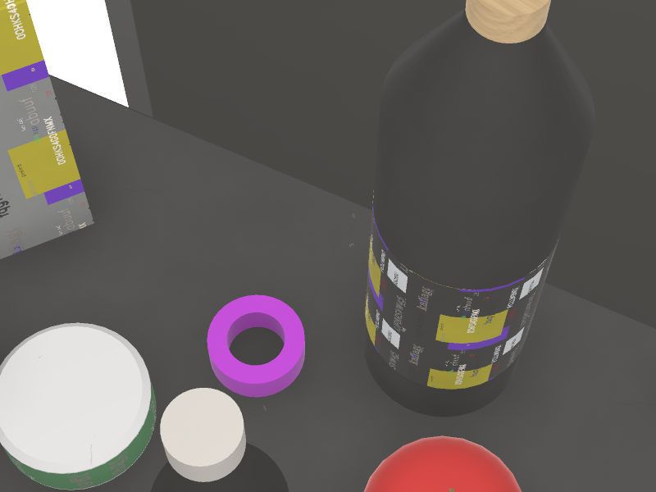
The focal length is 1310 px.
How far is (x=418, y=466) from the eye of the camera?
628 millimetres

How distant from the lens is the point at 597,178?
101.8cm

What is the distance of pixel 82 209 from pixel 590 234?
489 millimetres

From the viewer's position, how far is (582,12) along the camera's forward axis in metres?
0.872

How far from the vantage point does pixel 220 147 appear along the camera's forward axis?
801 mm

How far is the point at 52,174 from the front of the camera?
0.715 m

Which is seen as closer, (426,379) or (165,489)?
(165,489)

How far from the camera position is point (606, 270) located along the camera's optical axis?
1122mm

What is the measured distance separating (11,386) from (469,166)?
0.997ft

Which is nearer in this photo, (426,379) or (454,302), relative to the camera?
(454,302)

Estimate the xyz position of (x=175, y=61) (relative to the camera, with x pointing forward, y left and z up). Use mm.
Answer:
(1163, 135, 164)

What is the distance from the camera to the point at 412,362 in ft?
2.184

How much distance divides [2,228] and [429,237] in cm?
29.2

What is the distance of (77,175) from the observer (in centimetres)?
72.6

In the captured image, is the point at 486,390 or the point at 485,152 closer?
the point at 485,152

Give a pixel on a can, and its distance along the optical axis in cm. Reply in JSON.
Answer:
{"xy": [75, 406], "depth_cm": 68.2}

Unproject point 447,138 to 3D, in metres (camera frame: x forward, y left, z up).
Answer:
(0.504, -0.046, 0.042)

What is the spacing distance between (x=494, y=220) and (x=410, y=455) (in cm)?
15.9
